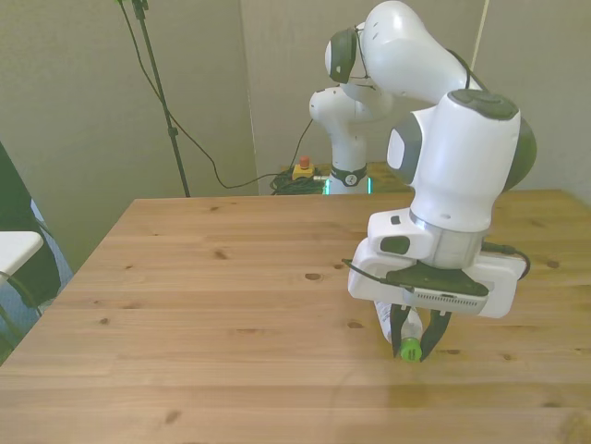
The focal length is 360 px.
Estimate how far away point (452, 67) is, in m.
0.54
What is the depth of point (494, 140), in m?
0.34
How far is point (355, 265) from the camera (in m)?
0.44
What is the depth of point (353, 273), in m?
0.45
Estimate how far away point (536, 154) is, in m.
0.44
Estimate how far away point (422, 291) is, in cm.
44.8
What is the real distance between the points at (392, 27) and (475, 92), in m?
0.26
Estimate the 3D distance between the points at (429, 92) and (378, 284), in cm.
32.9
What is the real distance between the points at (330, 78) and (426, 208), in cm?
48.3
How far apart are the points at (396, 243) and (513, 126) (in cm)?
16.1
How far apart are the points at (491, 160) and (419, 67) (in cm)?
27.8
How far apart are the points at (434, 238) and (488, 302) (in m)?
0.13
